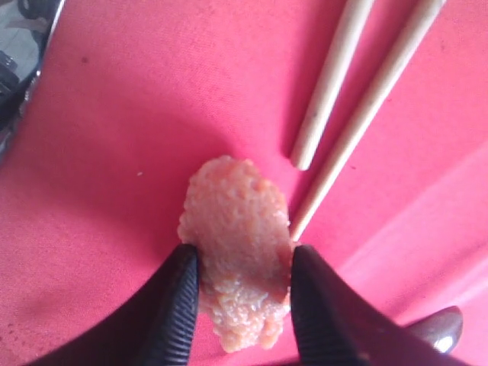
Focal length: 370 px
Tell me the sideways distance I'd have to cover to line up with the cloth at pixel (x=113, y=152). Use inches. Approximately 1.5 in to the left.
